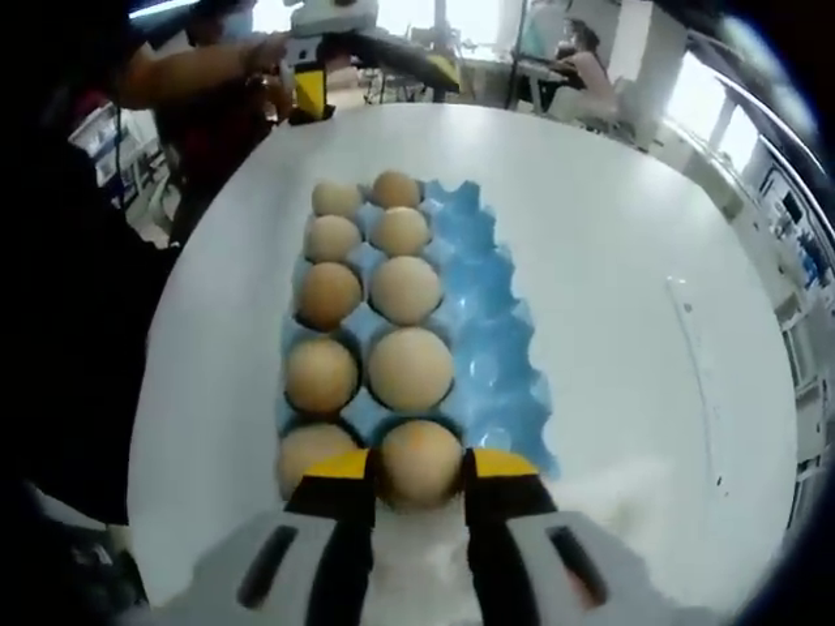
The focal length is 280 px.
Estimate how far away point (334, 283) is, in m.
0.139
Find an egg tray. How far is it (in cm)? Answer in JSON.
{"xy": [497, 403], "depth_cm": 13.5}
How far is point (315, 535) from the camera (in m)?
0.048
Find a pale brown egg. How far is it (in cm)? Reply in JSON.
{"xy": [332, 290], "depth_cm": 13.8}
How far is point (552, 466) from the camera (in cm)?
11.3
